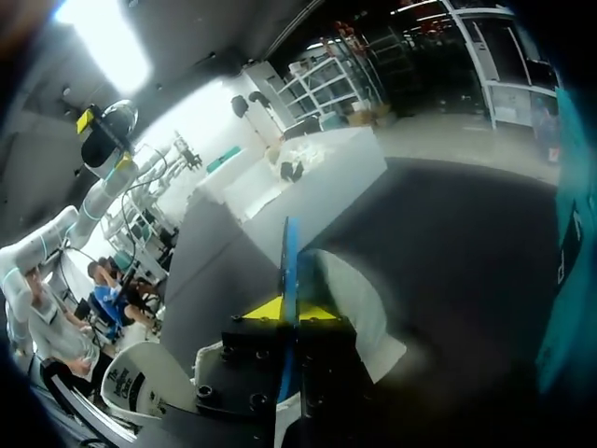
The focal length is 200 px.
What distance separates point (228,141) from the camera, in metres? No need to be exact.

Depth: 3.95 m.

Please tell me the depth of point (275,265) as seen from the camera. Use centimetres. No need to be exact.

Its depth is about 31 cm.

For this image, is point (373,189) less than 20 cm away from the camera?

No

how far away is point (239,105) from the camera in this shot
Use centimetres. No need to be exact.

I'd say 370 cm.

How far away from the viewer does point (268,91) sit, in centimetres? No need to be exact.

I'd say 396 cm.

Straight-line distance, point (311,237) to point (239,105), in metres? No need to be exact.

Looks like 4.50 m.

